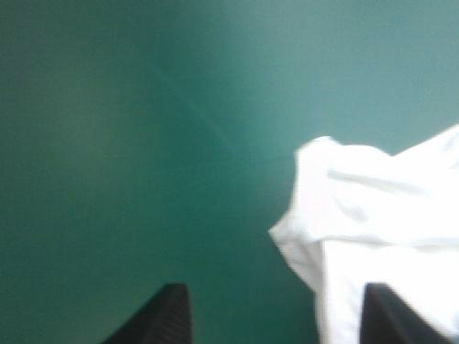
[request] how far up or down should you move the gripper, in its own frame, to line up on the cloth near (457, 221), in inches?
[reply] down 1.2
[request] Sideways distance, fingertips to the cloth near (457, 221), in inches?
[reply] right 4.0
